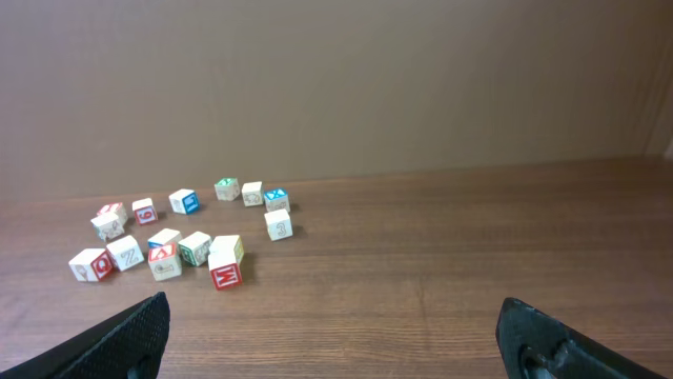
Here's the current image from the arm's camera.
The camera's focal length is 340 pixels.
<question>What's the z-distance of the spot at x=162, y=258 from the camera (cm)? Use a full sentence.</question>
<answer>Measured from the camera, the spot at x=162, y=258 is 40.1cm away.</answer>
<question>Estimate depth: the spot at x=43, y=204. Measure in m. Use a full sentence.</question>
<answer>Seen from the camera, the spot at x=43, y=204 lies at a depth of 0.653m.</answer>
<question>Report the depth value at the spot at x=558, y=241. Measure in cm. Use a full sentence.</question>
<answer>The spot at x=558, y=241 appears at a camera distance of 40.5cm.</answer>
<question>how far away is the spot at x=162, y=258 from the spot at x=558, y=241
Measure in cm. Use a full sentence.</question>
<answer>The 3D distance between the spot at x=558, y=241 and the spot at x=162, y=258 comes to 47.2cm.</answer>
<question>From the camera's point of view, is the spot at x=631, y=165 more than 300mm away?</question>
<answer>Yes.</answer>
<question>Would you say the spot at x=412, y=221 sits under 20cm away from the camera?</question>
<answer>No.</answer>
